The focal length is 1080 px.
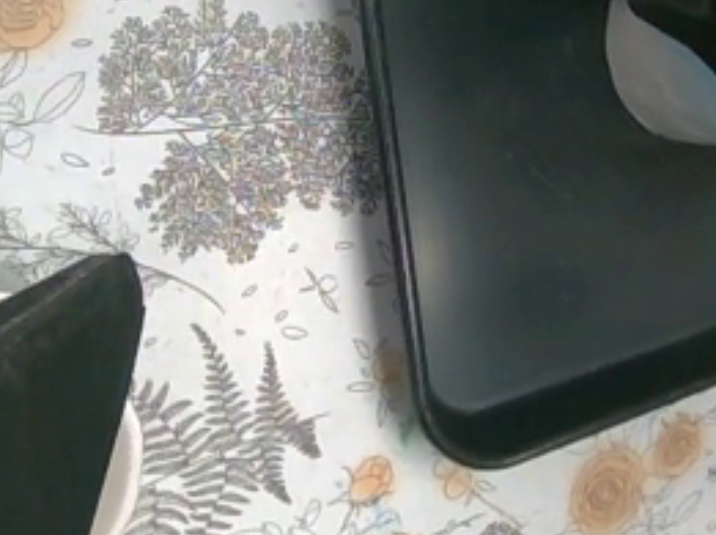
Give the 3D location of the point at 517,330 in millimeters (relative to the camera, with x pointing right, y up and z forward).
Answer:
(64, -25, 434)

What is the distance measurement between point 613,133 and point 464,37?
0.082 meters

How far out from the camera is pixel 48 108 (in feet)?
1.129

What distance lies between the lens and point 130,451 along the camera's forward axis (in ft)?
0.871

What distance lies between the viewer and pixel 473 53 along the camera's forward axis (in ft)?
1.319

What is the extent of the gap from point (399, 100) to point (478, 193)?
0.166 ft

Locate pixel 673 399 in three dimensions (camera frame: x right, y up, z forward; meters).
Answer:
(0.131, -0.054, 0.445)

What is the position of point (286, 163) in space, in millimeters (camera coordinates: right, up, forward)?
(-24, 37, 381)

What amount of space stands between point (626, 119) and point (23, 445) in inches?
14.22

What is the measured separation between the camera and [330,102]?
38.3 cm

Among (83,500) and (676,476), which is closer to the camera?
(83,500)

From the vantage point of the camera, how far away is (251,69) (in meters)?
0.369

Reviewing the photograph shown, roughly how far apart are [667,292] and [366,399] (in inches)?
5.79

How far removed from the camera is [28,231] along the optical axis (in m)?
0.349

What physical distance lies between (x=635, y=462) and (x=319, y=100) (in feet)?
0.721

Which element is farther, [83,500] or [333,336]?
[333,336]

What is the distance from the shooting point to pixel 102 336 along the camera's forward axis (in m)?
0.141

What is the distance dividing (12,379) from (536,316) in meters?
0.338

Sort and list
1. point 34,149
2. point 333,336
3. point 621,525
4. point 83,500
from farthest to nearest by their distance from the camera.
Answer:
point 621,525 > point 333,336 > point 34,149 > point 83,500

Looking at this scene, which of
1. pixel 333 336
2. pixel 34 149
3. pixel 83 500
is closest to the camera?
pixel 83 500

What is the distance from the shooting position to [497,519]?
0.449 meters

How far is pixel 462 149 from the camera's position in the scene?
1.338 feet

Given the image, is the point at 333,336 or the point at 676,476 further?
the point at 676,476
